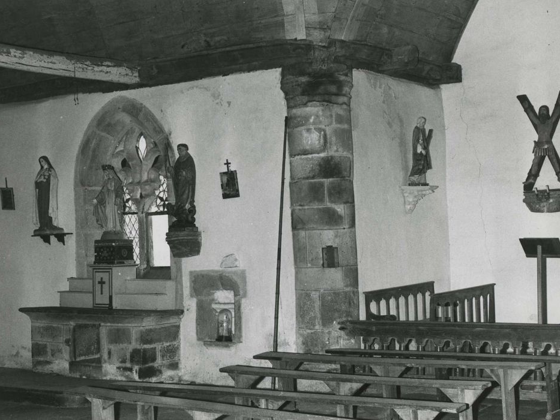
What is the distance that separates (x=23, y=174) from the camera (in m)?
10.5

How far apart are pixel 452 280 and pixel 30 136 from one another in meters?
5.58

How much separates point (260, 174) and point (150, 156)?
5.98 feet

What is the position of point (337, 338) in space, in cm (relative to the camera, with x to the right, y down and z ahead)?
(56, 127, 811)

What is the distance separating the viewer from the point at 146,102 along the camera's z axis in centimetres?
942

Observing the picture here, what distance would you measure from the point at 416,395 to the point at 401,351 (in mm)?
1668

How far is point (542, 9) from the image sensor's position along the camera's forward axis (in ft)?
31.4

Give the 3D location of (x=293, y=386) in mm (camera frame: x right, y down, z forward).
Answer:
(113, 1445, 6746)

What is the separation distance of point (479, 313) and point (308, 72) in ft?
11.1

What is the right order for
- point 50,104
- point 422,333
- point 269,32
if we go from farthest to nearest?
point 50,104 → point 269,32 → point 422,333

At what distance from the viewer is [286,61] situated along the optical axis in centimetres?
841

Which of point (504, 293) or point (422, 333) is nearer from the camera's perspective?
point (422, 333)

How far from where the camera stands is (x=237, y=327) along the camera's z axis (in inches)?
343

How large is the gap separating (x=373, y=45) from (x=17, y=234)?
516cm

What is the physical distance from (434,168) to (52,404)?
510 cm

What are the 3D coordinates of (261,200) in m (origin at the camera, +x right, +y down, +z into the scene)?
(-0.19, -0.10, 8.61)

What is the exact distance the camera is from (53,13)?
9512 mm

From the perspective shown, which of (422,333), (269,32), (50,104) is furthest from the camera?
(50,104)

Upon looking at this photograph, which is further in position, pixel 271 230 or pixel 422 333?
pixel 271 230

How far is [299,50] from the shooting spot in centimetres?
833

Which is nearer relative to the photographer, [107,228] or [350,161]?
[350,161]

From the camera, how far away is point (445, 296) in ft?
27.4

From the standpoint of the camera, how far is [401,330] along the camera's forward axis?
726 centimetres
